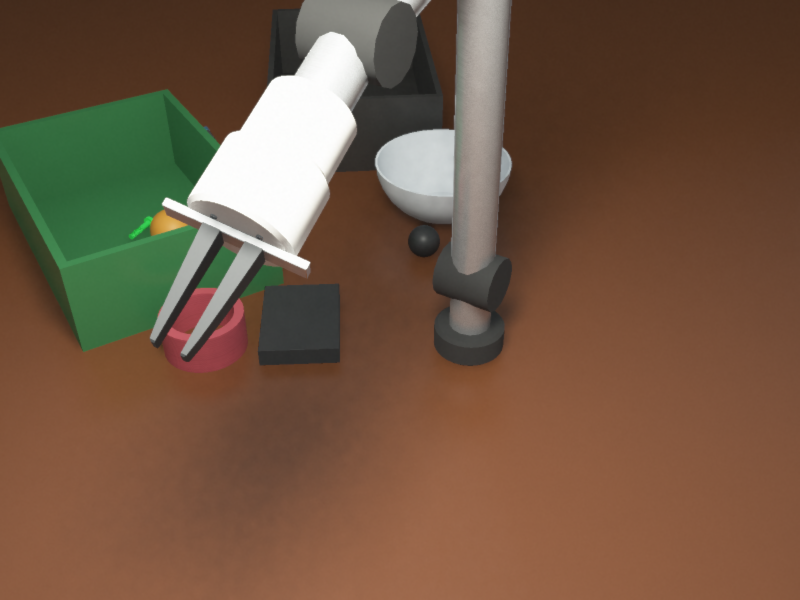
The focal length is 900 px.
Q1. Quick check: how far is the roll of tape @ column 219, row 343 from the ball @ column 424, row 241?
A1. 12.4in

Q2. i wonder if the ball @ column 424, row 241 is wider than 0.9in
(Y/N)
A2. Y

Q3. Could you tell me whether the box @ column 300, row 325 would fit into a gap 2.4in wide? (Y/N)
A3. N

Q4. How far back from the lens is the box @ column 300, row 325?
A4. 41.9in

